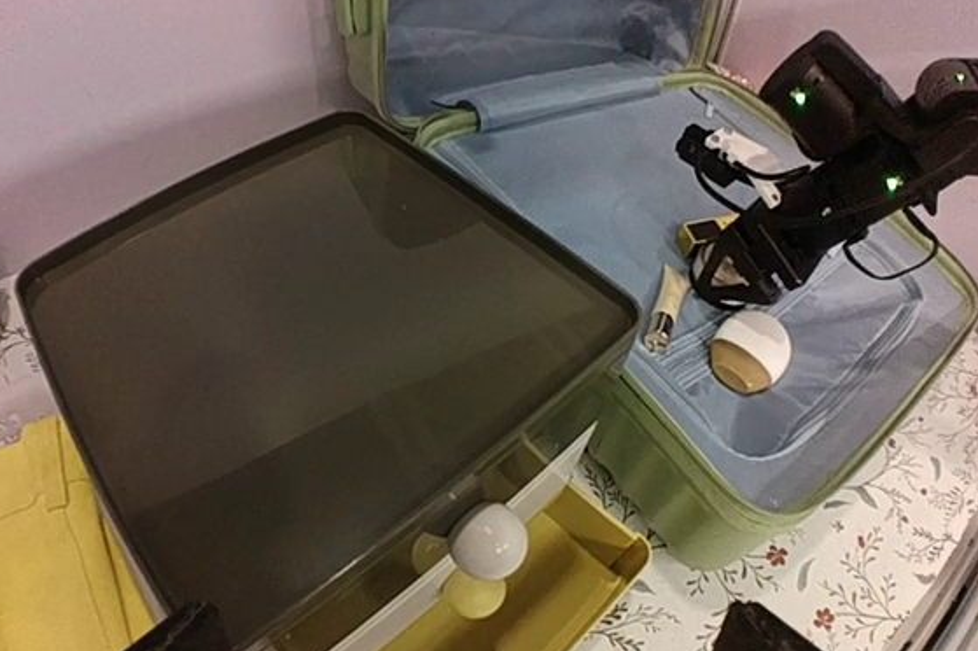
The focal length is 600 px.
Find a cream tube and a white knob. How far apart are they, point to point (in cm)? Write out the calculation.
Cream tube: pixel (676, 280), depth ~ 46.6 cm
White knob: pixel (489, 541), depth ~ 19.5 cm
Difference across the image ~ 20.0 cm
Depth difference = 46.6 - 19.5 = 27.1 cm
Total distance = sqrt(difference across the image**2 + depth difference**2) = sqrt(20.0**2 + 27.1**2) = 33.7 cm
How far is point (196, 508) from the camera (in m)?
0.167
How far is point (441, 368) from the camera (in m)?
0.208
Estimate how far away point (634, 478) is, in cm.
36.4
